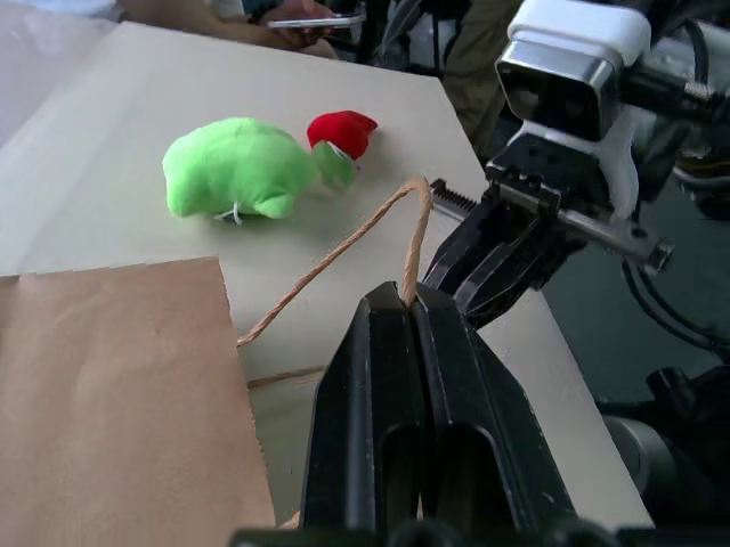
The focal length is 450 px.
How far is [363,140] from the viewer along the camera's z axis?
37.0 cm

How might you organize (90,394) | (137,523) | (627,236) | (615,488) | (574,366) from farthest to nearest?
(574,366) → (615,488) → (627,236) → (90,394) → (137,523)

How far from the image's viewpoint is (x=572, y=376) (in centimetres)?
27.3

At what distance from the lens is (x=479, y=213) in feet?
0.637

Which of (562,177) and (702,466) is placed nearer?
(562,177)

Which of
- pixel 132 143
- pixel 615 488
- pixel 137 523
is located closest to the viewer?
pixel 137 523

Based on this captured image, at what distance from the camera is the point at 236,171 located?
0.283 meters

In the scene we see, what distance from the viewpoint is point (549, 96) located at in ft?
0.561

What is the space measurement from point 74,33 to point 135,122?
7.88 inches

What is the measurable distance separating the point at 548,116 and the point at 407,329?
152 millimetres

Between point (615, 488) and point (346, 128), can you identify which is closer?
point (615, 488)

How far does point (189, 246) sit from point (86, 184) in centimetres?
9.3

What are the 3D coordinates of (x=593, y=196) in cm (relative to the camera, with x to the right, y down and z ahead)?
(9.9, -3.4, 19.2)

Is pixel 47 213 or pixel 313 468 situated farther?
pixel 47 213

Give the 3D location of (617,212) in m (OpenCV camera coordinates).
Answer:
(0.114, -0.029, 0.201)

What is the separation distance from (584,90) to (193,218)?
0.809 feet

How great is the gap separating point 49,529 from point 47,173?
0.903ft

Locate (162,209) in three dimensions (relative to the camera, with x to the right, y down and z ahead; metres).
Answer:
(-0.137, -0.046, 0.307)

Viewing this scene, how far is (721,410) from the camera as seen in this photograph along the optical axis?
0.433m

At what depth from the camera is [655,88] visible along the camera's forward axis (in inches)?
6.15

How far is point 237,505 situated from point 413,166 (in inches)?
13.49

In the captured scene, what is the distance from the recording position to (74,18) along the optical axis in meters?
0.499

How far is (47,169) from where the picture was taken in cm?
30.9
